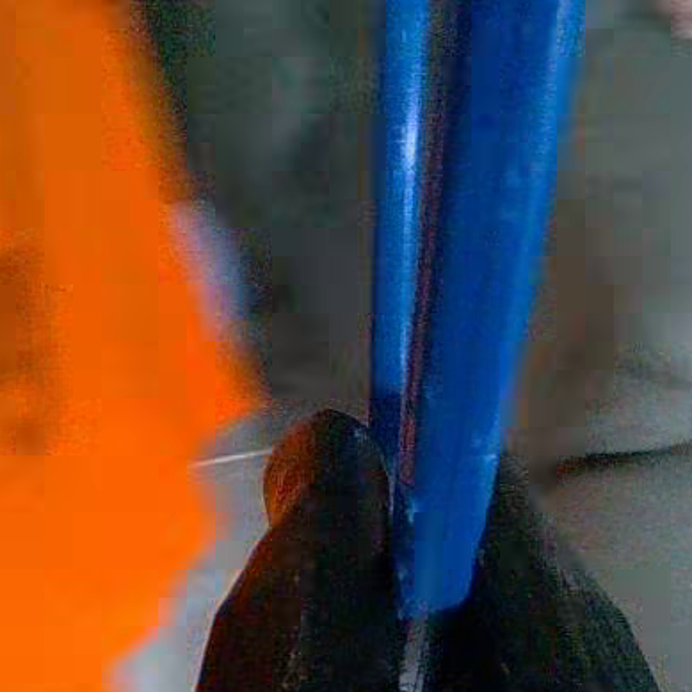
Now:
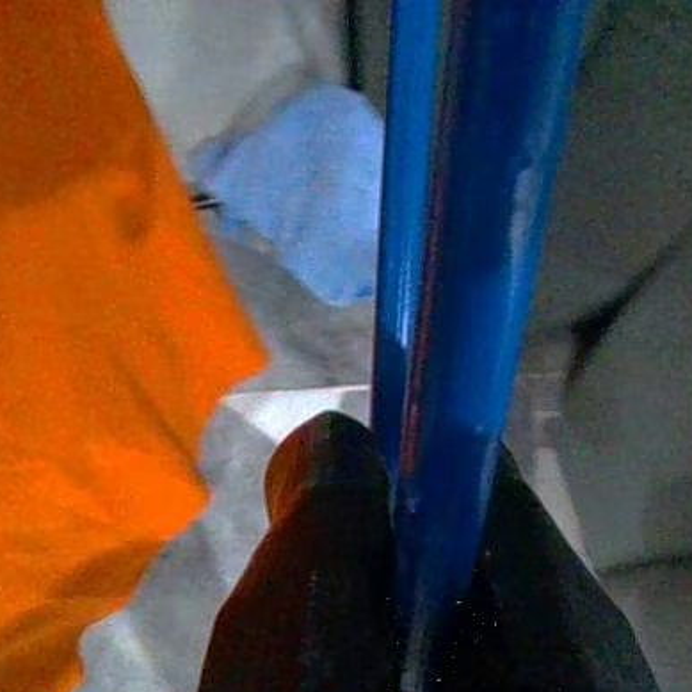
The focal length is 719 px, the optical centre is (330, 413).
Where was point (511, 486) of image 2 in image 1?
on the gripper
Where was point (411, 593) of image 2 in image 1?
on the gripper
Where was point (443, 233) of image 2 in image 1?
on the gripper
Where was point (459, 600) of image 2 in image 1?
on the gripper
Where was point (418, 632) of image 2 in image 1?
on the gripper
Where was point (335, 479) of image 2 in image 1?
on the gripper
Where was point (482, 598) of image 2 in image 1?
on the gripper
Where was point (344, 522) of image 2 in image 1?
on the gripper
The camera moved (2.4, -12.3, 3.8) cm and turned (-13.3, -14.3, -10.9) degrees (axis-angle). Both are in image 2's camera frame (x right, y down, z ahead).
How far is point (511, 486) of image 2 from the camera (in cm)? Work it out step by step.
Match in image 1: it moves with the camera, so can't triangulate
Depth: about 7.4 cm
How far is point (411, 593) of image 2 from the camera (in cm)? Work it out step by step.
Match in image 1: it moves with the camera, so can't triangulate
Depth: about 6.5 cm
